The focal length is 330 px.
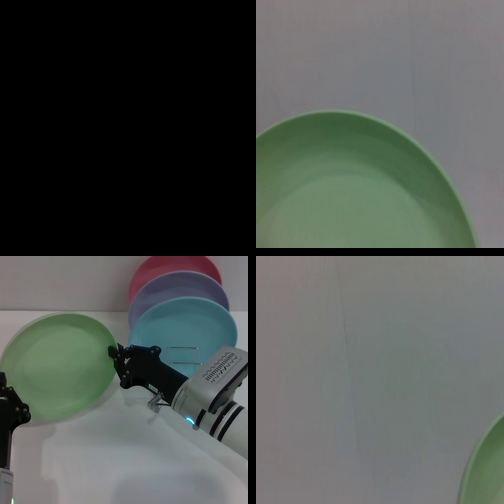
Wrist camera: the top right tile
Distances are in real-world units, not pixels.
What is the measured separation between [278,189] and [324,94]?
96 mm

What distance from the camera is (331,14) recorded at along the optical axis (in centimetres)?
29.9

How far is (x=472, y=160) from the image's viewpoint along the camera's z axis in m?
0.268

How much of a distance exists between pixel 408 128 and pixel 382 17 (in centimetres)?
10.0

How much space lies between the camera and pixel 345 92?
0.294 meters

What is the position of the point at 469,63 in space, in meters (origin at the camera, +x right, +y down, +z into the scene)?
(0.075, -0.051, 0.270)

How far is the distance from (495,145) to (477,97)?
0.042 m

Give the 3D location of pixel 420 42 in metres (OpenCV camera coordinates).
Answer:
(0.035, -0.070, 0.279)

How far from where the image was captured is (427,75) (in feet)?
0.910

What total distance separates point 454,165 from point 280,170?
0.451 feet

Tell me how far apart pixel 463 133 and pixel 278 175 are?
149mm

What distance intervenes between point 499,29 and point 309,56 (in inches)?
6.57

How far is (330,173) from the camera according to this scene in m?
0.251

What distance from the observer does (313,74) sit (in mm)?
302

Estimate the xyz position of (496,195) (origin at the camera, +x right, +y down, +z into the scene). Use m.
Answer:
(0.094, 0.058, 0.262)

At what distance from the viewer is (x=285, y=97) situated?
308 millimetres

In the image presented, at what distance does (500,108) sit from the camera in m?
0.264

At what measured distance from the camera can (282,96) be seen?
30.8cm
